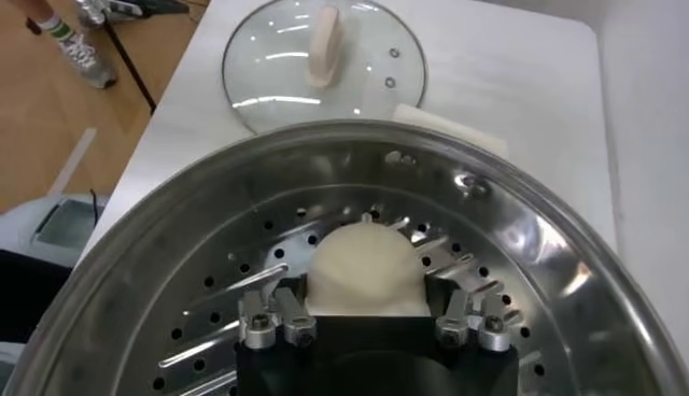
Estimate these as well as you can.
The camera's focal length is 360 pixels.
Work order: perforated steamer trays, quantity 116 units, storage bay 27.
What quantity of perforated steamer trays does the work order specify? The work order specifies 116 units.
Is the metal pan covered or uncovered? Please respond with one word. Uncovered
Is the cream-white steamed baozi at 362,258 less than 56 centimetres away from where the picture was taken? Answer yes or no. yes
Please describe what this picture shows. A robotic gripper holds a pale, rounded object over a perforated metal pan on a white table, with a clear round lid lying behind it.
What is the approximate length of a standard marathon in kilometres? About 42 kilometres
